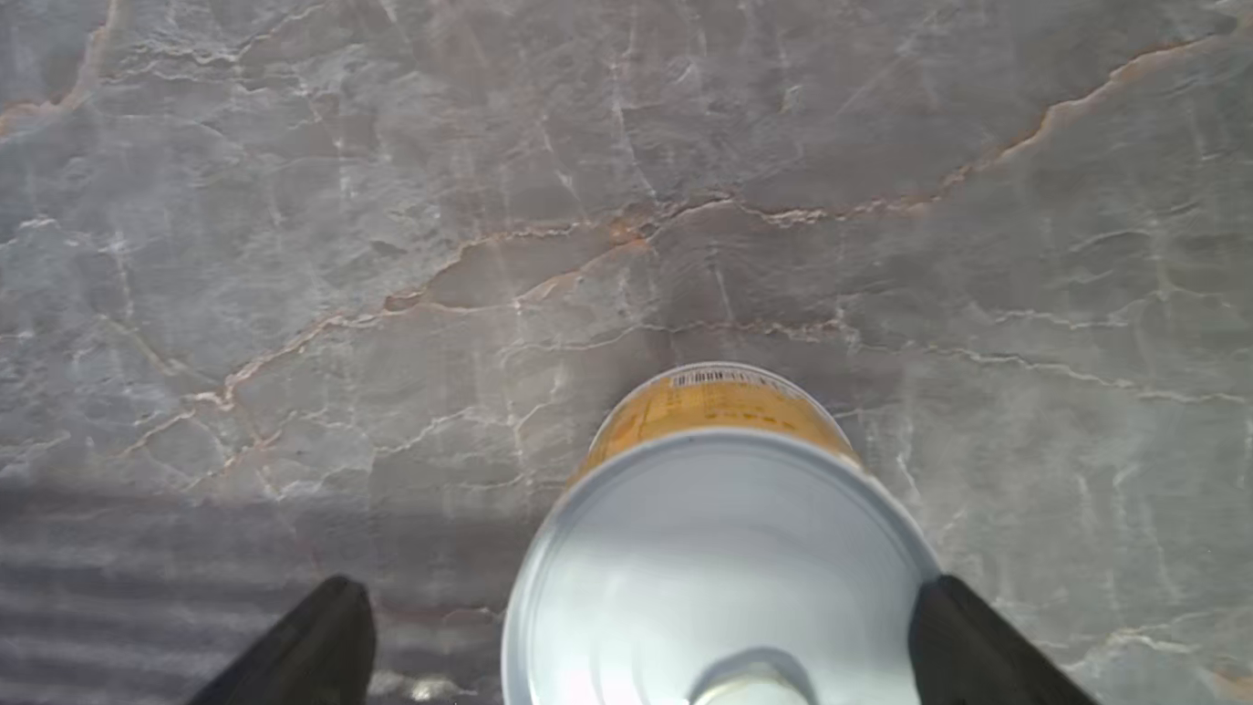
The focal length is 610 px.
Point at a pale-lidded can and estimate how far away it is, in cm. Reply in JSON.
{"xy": [725, 569], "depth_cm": 9.3}
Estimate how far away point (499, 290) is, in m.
0.162
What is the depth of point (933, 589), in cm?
9.1
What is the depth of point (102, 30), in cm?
17.3
